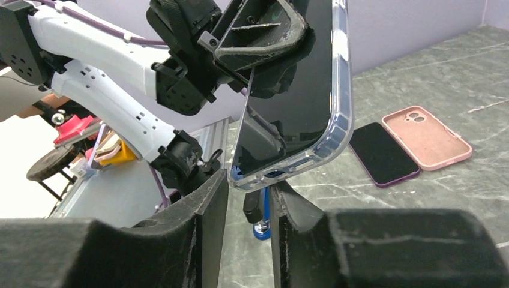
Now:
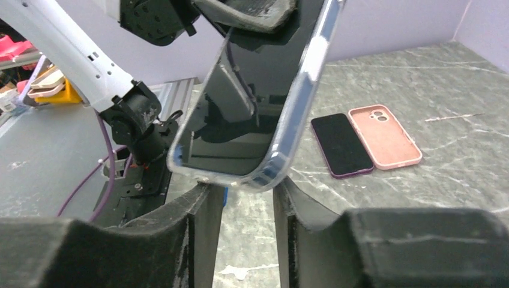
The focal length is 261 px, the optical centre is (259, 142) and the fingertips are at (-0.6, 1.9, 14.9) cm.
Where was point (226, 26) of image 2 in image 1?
[247, 70]
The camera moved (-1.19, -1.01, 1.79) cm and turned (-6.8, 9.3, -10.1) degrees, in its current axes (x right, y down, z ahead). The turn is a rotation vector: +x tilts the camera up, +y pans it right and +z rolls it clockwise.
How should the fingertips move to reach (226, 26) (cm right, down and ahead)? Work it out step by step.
In image 1: (247, 70)
Lens distortion: small
With the camera's turn undone = (247, 70) rotated by (6.8, -9.3, 10.1) degrees = (219, 29)
Parallax in x = 219 - 226 = -7 px, too small to triangulate
Depth ≈ 16.1 cm
Right of the camera = (x - centre x) × depth / focal length = (226 - 259) × 16.1 / 261 = -2.0 cm
Down from the camera = (y - centre y) × depth / focal length = (26 - 142) × 16.1 / 261 = -7.2 cm
Offset = (right, down, depth) - fingertips = (-2.0, -7.2, 16.1) - (-0.6, 1.9, 14.9) = (-1.4, -9.1, 1.2) cm
Would closing now pinch that exact spot? no
